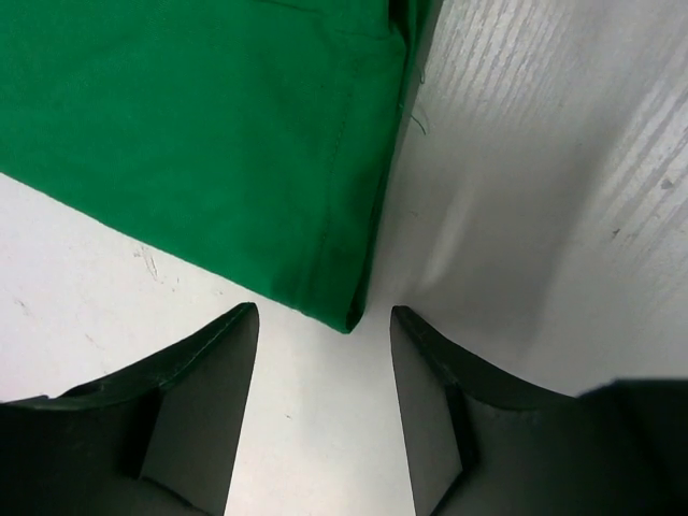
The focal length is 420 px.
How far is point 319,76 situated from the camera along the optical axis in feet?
0.396

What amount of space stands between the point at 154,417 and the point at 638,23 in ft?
0.400

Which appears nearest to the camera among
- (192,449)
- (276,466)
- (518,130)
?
(192,449)

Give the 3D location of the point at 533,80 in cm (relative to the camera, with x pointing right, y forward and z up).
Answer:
(4.7, 10.1, 4.5)

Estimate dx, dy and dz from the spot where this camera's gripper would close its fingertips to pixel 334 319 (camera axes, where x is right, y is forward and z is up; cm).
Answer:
(0.4, 0.2, -0.3)

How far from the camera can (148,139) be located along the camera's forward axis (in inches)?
6.44

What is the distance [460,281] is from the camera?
13.3 centimetres

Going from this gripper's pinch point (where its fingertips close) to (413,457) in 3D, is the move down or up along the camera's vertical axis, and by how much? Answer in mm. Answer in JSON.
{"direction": "down", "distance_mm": 35}

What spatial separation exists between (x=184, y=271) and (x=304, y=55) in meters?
0.116

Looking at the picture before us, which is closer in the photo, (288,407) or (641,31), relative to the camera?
(641,31)

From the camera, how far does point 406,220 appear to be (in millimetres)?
133

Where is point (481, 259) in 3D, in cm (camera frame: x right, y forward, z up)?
(4.3, 12.7, 0.2)

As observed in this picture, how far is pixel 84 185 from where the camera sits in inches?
7.63

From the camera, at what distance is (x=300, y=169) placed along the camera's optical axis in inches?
5.42

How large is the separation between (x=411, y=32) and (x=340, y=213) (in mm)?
56

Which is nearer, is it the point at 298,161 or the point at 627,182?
the point at 627,182

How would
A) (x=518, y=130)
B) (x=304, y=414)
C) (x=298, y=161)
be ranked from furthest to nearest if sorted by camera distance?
(x=304, y=414) > (x=298, y=161) > (x=518, y=130)

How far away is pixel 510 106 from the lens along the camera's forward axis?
4.15 inches

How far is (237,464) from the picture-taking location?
257 mm

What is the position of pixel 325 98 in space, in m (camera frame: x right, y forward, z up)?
(-0.004, 0.122, 0.049)

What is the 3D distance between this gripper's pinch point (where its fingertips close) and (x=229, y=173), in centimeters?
6.1

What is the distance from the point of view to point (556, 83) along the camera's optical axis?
99mm

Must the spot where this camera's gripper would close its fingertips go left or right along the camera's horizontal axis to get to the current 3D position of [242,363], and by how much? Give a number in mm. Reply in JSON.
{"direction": "left", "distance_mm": 25}

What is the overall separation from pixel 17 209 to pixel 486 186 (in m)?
0.259

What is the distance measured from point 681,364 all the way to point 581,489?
0.320 feet

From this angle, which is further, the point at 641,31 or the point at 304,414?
the point at 304,414

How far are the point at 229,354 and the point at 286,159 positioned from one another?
2.55 inches
